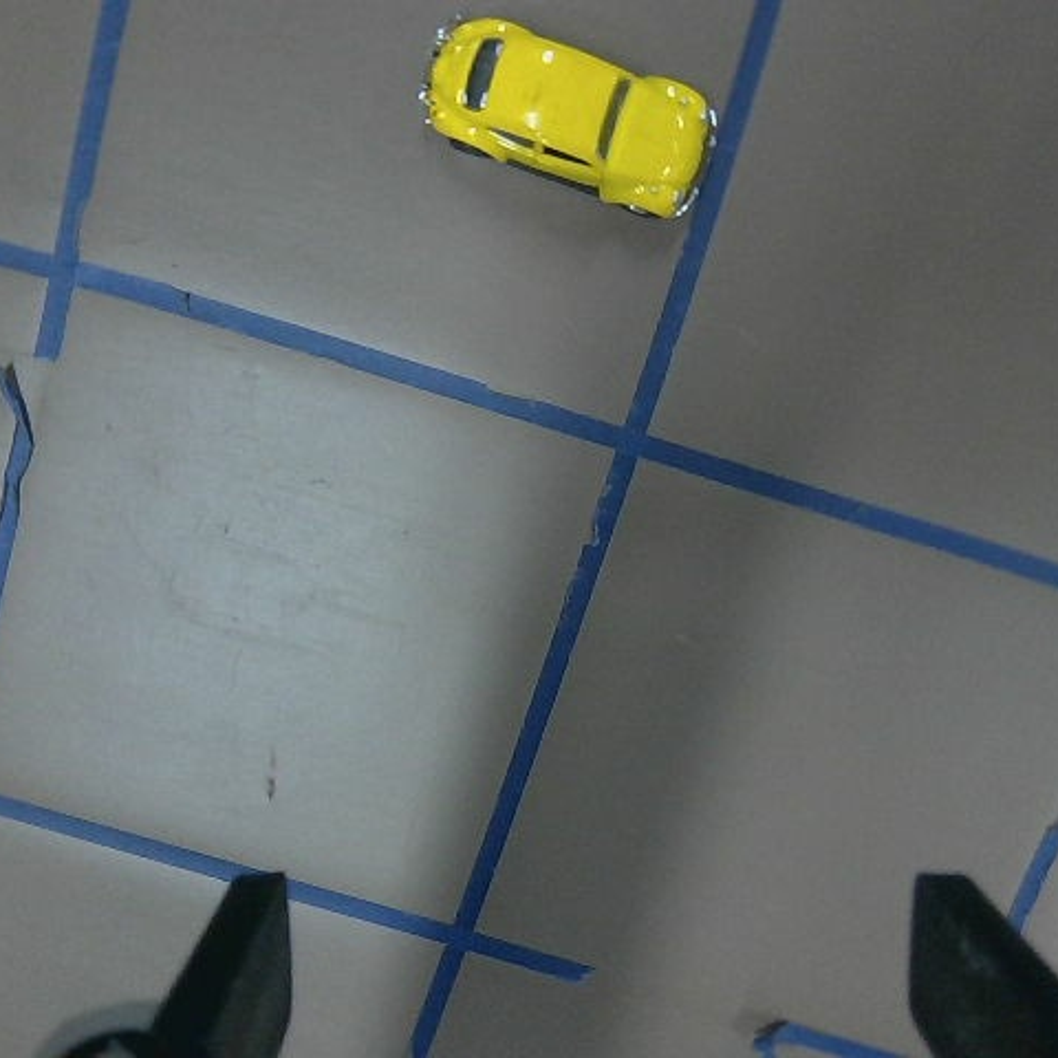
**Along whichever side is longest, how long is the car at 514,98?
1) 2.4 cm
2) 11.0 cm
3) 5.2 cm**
2)

